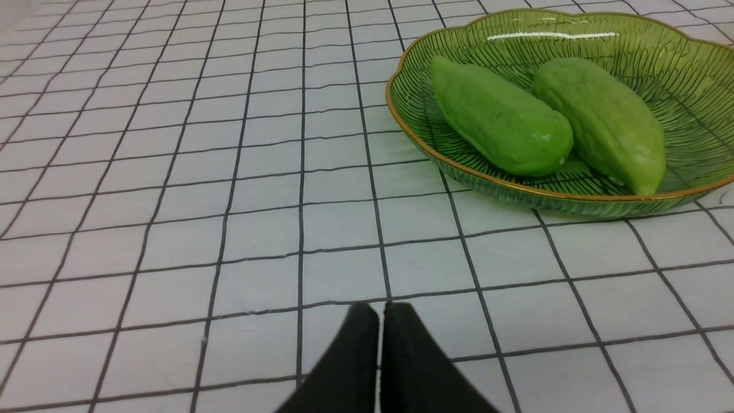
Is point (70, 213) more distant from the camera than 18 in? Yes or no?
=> No.
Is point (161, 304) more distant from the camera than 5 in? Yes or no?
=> Yes.
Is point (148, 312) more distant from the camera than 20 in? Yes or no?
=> No.
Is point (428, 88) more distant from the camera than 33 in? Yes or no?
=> No.
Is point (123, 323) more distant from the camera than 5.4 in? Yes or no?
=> Yes.
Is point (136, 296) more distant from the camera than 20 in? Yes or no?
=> No.
